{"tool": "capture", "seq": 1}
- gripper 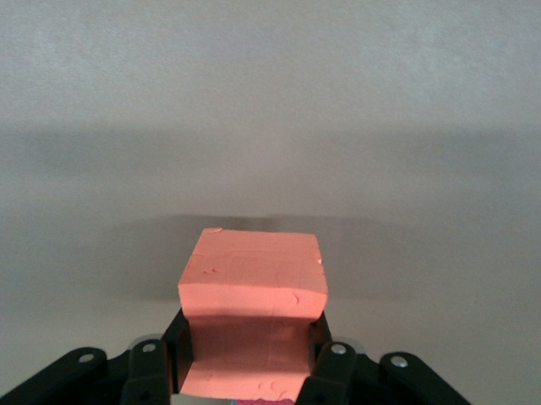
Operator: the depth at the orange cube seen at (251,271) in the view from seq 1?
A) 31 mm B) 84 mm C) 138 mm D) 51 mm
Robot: C
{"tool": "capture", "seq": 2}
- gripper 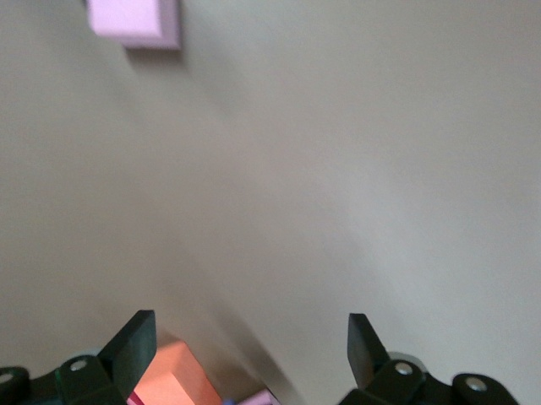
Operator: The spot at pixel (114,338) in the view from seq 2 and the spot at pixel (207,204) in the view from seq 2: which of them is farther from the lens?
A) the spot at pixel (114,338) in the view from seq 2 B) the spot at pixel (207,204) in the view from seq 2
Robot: B
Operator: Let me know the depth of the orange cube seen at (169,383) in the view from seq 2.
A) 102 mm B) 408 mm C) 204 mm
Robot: B
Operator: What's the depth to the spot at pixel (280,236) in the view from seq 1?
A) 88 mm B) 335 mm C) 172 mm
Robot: C
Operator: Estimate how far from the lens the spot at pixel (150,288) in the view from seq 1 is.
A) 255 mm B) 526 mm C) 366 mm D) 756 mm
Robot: A
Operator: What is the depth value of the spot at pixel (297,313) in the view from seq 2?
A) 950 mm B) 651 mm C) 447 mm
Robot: C
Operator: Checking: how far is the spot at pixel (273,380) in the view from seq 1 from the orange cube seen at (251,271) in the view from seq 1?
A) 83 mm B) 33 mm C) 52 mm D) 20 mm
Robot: C
